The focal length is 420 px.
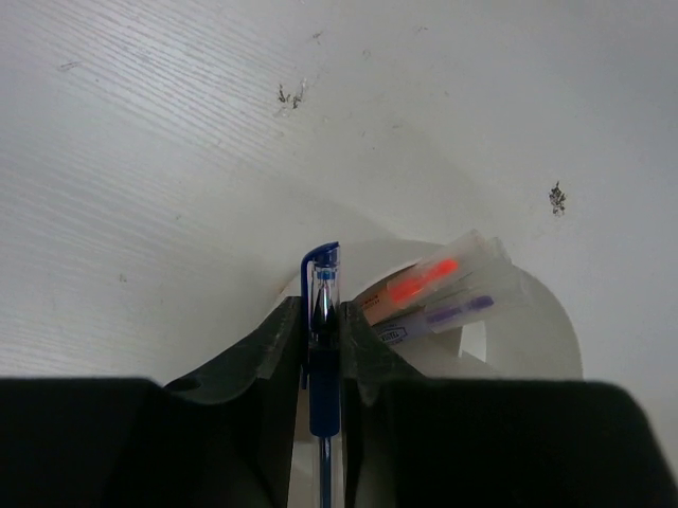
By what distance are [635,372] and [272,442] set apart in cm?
37.7

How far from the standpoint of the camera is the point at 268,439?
0.259ft

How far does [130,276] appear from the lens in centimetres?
20.7

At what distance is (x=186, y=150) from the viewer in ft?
0.676

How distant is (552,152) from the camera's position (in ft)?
0.917

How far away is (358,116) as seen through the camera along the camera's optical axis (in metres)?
0.232

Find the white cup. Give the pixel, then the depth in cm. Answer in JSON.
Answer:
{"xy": [546, 319], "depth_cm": 30.2}

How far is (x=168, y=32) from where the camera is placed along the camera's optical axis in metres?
0.195

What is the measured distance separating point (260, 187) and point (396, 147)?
0.084 meters

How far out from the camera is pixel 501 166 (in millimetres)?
268

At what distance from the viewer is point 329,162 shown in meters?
0.230

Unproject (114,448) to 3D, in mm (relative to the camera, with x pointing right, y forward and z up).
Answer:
(-17, 32, -15)

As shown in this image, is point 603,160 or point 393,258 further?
point 603,160

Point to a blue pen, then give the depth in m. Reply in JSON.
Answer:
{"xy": [323, 278], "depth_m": 0.128}

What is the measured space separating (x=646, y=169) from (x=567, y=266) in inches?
3.93

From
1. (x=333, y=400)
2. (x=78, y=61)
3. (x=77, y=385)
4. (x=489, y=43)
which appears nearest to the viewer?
(x=77, y=385)

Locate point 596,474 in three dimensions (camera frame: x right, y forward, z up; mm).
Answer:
(19, 30, -15)

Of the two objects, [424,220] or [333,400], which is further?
[424,220]

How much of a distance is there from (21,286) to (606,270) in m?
0.376
